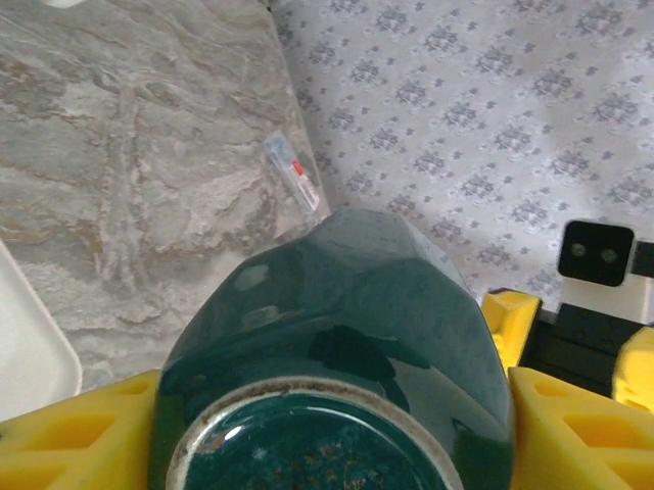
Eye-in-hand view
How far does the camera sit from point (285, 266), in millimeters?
77
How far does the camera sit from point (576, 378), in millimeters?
257
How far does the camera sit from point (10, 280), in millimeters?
269
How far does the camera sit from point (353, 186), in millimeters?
734
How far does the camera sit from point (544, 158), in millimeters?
587
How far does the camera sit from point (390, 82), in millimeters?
655
